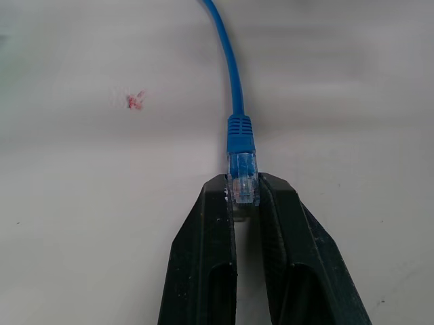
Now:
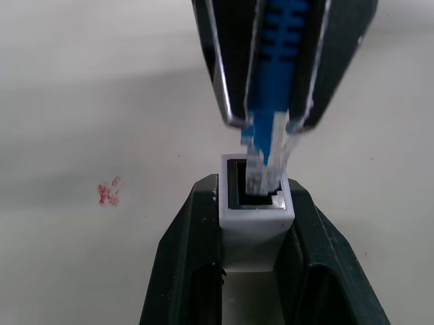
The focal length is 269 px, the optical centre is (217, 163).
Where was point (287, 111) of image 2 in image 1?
moved
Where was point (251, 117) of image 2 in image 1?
moved
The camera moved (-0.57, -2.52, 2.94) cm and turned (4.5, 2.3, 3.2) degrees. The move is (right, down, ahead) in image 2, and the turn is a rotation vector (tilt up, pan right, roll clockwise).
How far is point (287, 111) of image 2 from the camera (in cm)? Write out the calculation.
Same point in image 1: it moved, so can't triangulate
Depth by eye ~ 5.5 cm
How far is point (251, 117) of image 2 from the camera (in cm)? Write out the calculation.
Same point in image 1: it moved, so can't triangulate
Depth by eye ~ 5.7 cm
